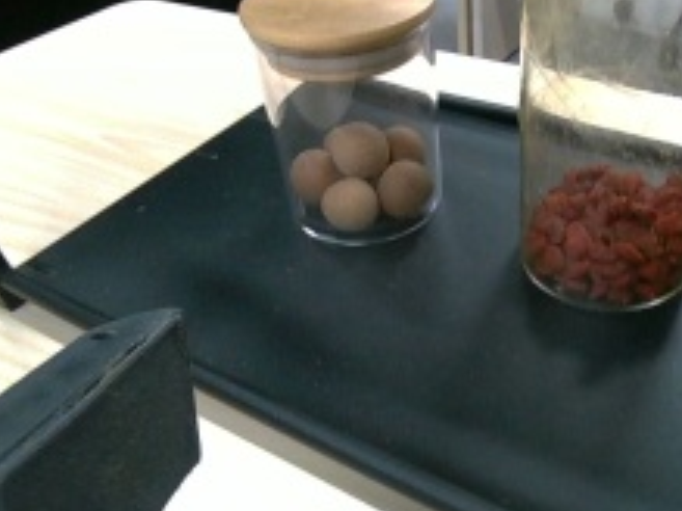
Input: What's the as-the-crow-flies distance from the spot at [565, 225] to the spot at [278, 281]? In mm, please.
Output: My estimate is 110 millimeters.
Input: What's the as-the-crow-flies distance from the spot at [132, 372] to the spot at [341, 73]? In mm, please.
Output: My estimate is 164 millimeters.
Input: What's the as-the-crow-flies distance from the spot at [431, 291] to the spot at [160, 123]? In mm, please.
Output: My estimate is 219 millimeters.
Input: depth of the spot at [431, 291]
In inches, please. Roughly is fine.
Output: Roughly 10 inches.
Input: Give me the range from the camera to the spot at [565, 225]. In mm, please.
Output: That's 215 millimeters.
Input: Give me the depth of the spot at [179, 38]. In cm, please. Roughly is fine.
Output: Somewhere near 50 centimeters.
